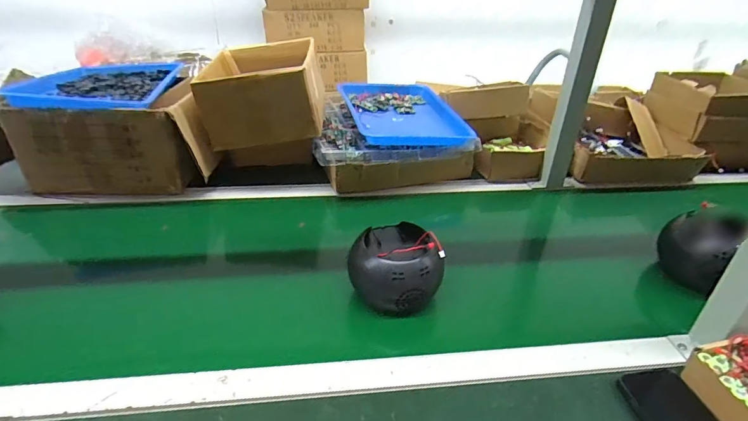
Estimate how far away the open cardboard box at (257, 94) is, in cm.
93.0
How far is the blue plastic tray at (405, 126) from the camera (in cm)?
99.1
